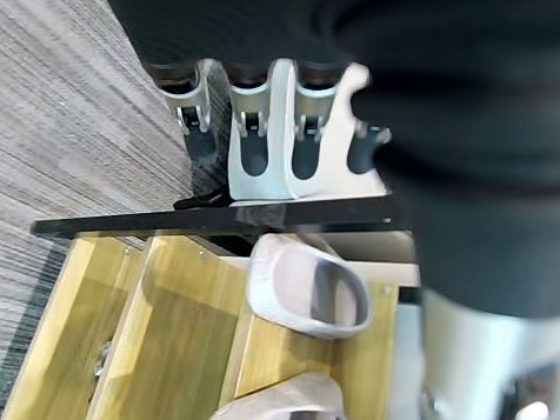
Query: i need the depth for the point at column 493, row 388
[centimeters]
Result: 6.3 cm
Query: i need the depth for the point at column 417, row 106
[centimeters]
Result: 5.4 cm
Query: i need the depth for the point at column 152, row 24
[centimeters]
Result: 7.9 cm
